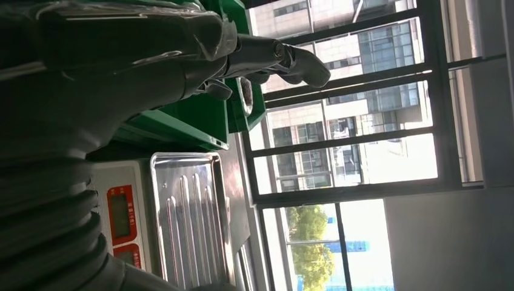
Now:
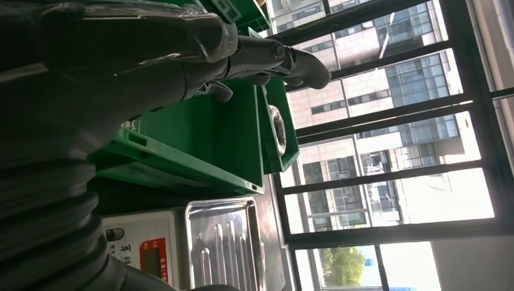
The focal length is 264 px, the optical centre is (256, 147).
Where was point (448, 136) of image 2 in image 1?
[410, 105]
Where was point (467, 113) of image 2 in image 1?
[426, 82]
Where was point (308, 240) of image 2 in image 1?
[275, 200]
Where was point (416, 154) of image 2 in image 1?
[380, 121]
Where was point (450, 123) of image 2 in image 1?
[412, 92]
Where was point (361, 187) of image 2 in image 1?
[327, 151]
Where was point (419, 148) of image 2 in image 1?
[383, 115]
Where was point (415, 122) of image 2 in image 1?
[381, 90]
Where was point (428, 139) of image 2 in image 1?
[391, 107]
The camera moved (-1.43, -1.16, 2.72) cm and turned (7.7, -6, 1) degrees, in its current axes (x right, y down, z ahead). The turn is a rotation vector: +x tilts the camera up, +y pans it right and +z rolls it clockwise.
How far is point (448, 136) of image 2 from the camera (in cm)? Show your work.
In image 1: (410, 105)
Lens distortion: small
With the camera's turn undone = (410, 105) rotated by (-7.7, 6, -1) degrees = (447, 136)
Parallax in x = 447 − 448 = -1 px, too small to triangulate
Depth by eye ≈ 186.2 cm
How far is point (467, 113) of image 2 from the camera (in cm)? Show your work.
In image 1: (426, 82)
Lens distortion: small
With the camera's turn undone = (426, 82) rotated by (-7.7, 6, -1) degrees = (462, 112)
Parallax in x = 462 − 467 = -5 px, too small to triangulate
Depth by eye ≈ 181.3 cm
